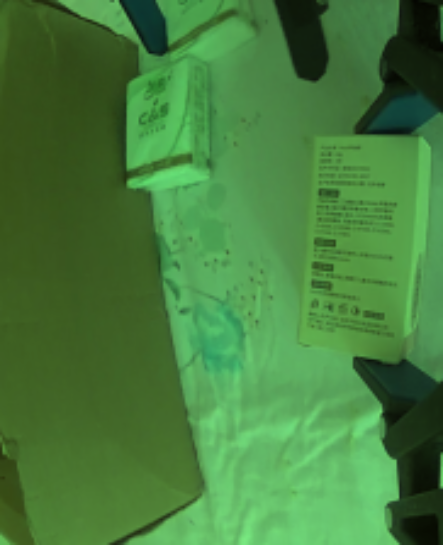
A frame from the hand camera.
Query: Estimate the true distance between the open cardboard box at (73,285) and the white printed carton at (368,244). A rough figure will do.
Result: About 13 cm.
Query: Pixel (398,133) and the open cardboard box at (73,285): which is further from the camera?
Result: The open cardboard box at (73,285).
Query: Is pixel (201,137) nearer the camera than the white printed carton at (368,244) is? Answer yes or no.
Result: No.
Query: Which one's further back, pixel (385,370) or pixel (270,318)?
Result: Pixel (270,318).
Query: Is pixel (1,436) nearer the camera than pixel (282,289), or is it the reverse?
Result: Pixel (1,436).
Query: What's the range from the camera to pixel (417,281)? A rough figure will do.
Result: About 12 cm.
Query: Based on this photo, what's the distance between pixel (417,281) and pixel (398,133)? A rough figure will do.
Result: About 5 cm.
